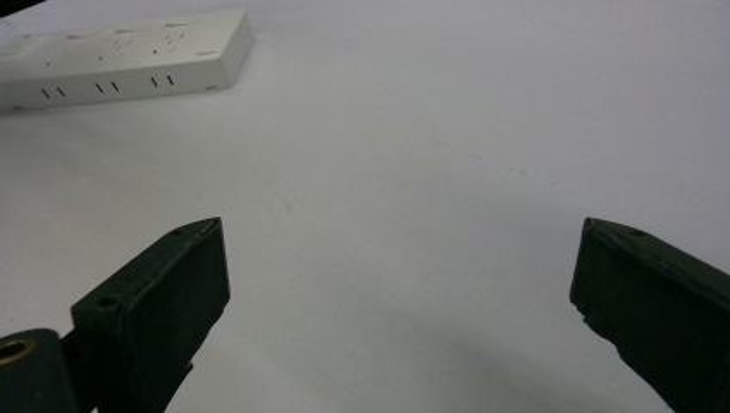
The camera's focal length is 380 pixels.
How far into the scene is the spot at [352, 78], counting from the camera?
=> ~26.4 centimetres
how far away is the spot at [682, 228] from the camera in this shot
=> ~15.4 centimetres
Camera distance of the spot at [171, 291]?
=> ~6.8 centimetres
Nearer to camera: the spot at [405, 320], or the spot at [555, 178]?
=> the spot at [405, 320]
distance camera the spot at [522, 214]
=> ~16.8 centimetres
How far is the spot at [150, 260] from where the picture was taken?
=> ~7.0 centimetres
